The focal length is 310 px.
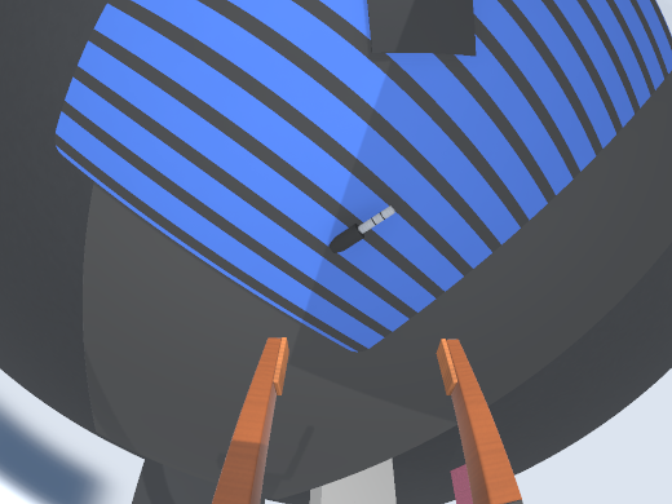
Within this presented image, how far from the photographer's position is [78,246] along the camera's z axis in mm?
1117

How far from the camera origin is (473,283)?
26.6 cm

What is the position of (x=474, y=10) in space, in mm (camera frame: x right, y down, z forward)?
(91, -163, 147)

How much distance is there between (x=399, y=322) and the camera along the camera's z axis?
28.9 centimetres

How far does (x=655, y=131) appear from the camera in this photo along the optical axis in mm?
168

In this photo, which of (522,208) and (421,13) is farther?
(522,208)

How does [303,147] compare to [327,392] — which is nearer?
[303,147]

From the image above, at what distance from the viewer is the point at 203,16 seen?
5.96 inches

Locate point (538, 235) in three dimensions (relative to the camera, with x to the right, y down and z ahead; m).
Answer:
(0.183, -0.017, 0.238)

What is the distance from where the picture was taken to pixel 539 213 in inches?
8.91

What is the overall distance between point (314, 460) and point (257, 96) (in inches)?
23.35

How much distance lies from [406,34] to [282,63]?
0.082m

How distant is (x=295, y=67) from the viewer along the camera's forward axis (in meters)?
0.175

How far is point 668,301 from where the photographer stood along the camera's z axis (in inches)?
50.92

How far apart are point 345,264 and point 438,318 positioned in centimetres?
11.5

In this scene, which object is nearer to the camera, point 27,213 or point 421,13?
point 421,13

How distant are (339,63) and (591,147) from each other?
217 mm
